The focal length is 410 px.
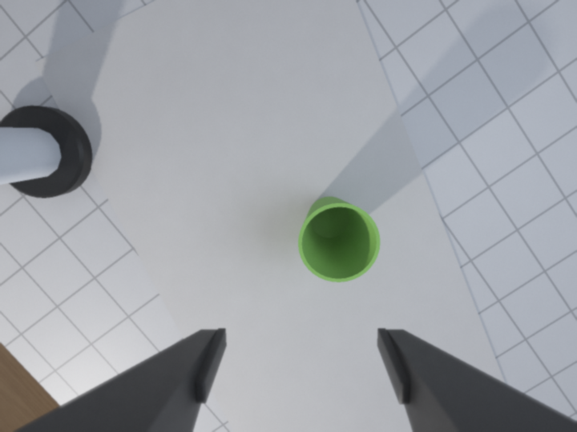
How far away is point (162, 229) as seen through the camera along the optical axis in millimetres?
431

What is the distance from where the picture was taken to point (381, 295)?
440 mm

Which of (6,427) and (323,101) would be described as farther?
(6,427)

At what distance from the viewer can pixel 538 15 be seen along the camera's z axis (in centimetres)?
38.4

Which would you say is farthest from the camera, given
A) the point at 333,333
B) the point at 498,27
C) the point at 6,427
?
the point at 6,427

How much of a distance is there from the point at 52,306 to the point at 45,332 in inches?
1.33

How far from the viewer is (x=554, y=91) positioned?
0.397 m

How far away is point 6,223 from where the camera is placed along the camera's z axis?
43.5 centimetres

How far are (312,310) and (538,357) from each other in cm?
25.5

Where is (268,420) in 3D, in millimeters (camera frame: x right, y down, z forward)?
(-24, 236, 473)

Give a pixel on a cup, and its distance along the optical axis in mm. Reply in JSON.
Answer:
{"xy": [338, 240], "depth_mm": 413}

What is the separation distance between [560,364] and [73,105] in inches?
22.99

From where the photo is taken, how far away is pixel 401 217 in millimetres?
423

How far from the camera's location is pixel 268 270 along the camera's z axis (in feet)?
1.436

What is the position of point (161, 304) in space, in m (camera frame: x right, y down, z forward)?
(-0.139, 0.097, 0.449)

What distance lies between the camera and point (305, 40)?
1.285ft

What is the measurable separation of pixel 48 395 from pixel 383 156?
1.589m
